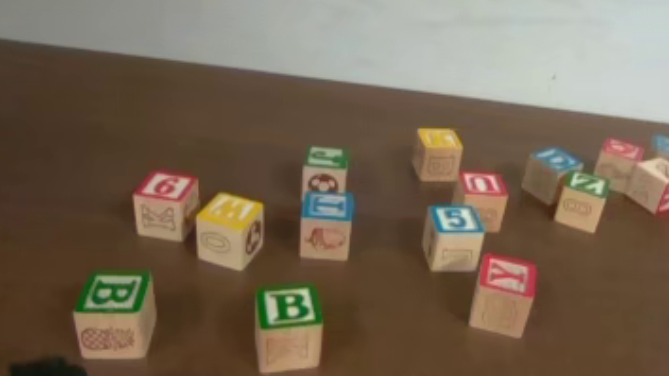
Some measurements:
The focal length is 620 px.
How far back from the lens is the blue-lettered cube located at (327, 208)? Around 0.371 m.
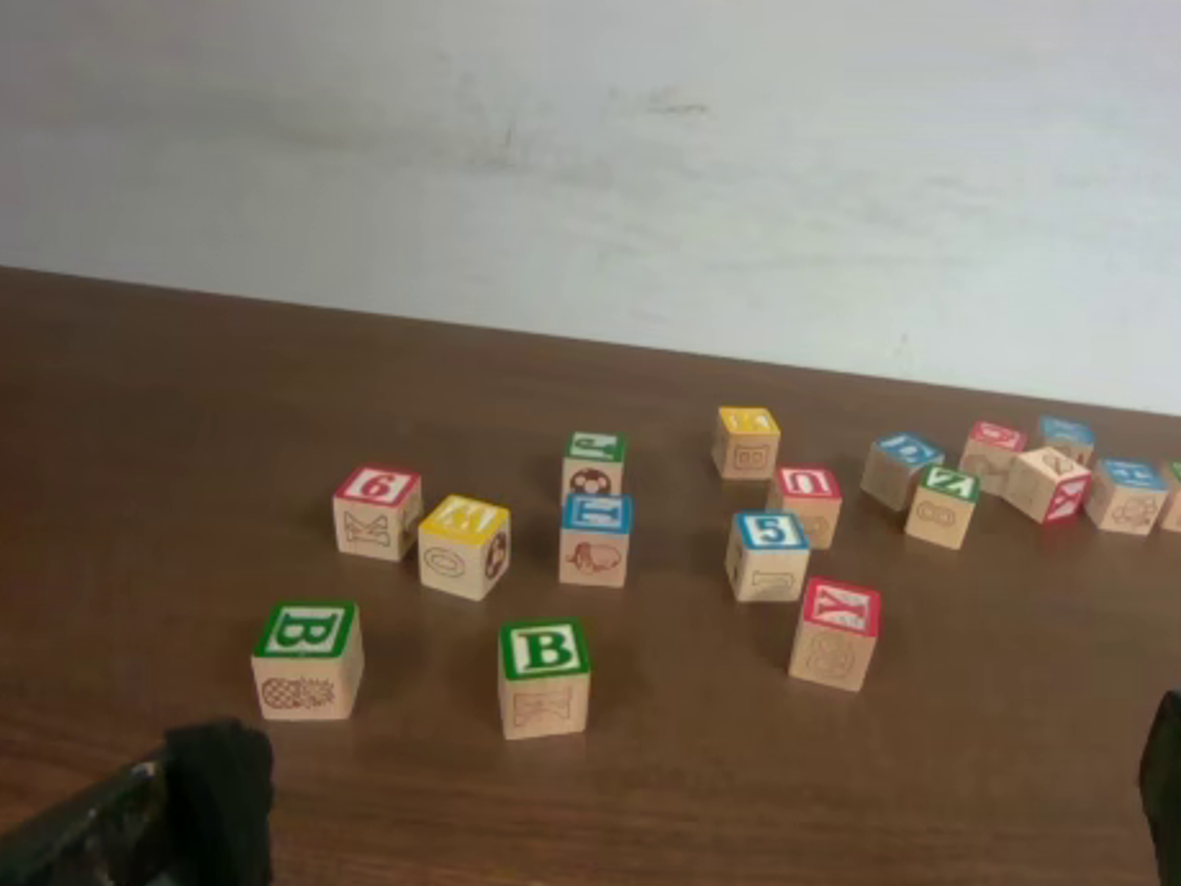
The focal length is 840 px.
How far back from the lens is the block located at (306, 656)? Around 0.282 m.
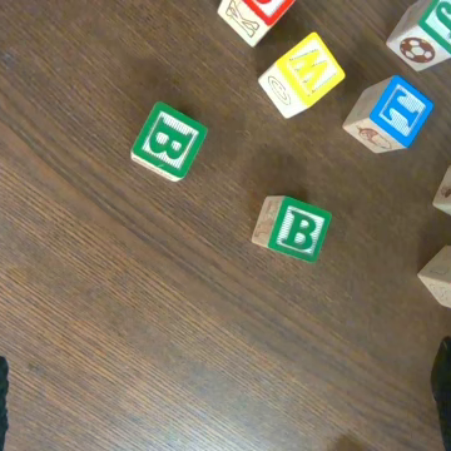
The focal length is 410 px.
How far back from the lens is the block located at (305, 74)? Around 0.216 m.
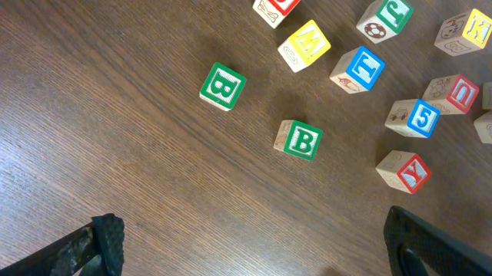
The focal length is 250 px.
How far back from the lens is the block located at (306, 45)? Around 0.216 m.
